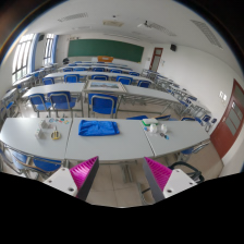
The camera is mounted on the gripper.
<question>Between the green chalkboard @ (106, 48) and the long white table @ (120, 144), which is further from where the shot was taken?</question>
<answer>The green chalkboard sits farther back.</answer>
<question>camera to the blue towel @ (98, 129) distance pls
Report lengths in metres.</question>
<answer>Roughly 0.700 metres.</answer>
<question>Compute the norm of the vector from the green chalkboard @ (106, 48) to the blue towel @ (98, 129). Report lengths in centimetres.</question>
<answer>Approximately 694.2 centimetres.</answer>
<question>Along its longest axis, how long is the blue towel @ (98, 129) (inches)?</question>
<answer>12.0 inches or so.</answer>
